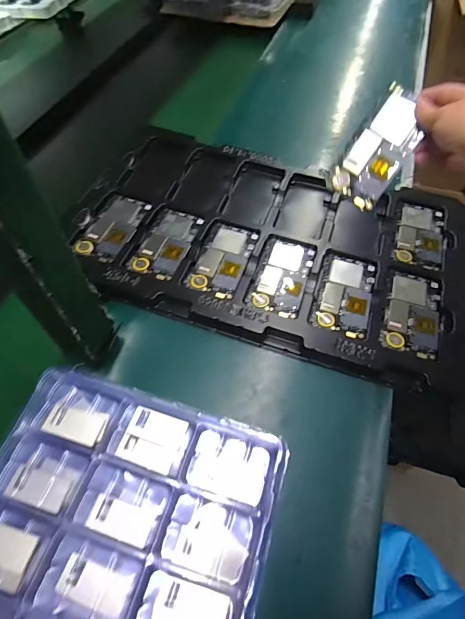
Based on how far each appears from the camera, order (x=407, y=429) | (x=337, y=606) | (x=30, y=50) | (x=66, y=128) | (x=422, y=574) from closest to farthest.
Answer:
(x=337, y=606), (x=422, y=574), (x=407, y=429), (x=66, y=128), (x=30, y=50)

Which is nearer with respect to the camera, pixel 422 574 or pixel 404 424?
pixel 422 574

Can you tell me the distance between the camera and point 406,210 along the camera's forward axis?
0.563 meters

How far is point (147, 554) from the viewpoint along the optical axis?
0.781 feet

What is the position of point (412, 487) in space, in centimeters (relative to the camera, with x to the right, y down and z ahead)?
(53.7, 53.2, 109.0)

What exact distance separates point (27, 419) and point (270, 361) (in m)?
0.269

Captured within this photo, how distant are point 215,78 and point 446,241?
0.589 metres

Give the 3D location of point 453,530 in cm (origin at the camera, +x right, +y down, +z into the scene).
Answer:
(61.0, 61.0, 100.5)

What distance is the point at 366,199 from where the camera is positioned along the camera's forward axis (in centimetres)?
42.4

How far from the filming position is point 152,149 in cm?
61.5

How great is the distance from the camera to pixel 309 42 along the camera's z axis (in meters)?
0.893

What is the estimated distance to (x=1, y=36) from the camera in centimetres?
94.5

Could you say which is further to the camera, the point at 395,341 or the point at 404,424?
the point at 404,424

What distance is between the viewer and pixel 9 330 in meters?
0.508

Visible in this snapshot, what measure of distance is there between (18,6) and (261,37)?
674 millimetres

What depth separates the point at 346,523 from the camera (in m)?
0.333

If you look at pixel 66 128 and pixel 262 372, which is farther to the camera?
pixel 66 128

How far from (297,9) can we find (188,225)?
0.834 meters

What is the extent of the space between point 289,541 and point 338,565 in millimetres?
44

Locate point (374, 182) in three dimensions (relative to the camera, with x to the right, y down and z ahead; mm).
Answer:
(163, -146, 418)

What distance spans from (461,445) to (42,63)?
1.283 meters

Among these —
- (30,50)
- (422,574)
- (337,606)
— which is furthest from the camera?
(30,50)

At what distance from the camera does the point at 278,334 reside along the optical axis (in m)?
0.434
